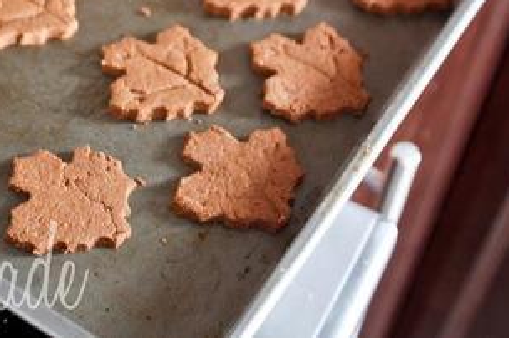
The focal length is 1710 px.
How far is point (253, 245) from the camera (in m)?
0.68
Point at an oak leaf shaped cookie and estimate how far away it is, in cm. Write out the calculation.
Location: (238, 179)
Endpoints: (179, 181), (302, 178)
Span in pixels = sqrt((302 - 179)^2 + (181 - 178)^2) = 123 px
Real span ≈ 5.0 cm
Distance from the camera = focal length * real span / span in pixels = 1710 * 5.0 / 123 = 69.5 cm
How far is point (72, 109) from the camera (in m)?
0.73
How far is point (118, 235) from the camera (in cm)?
67.3
